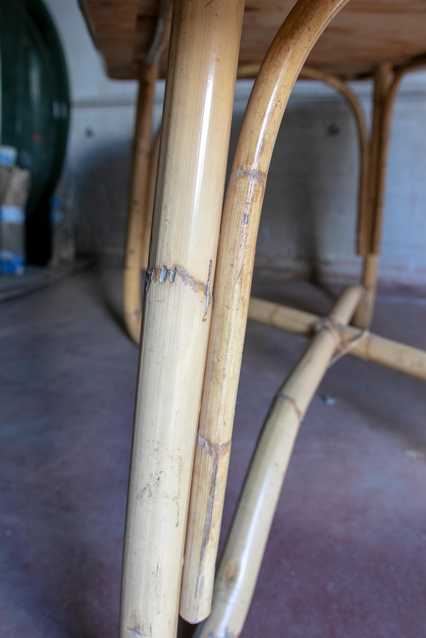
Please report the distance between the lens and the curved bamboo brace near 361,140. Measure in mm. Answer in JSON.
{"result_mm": 1352}
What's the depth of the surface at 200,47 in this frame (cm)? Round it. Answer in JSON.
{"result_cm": 50}
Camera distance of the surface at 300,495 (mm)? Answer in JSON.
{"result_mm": 830}
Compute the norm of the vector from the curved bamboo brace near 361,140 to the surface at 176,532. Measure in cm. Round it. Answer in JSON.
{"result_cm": 110}
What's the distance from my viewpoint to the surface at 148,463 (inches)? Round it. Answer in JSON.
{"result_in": 20}
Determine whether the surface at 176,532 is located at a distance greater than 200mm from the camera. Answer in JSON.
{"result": true}
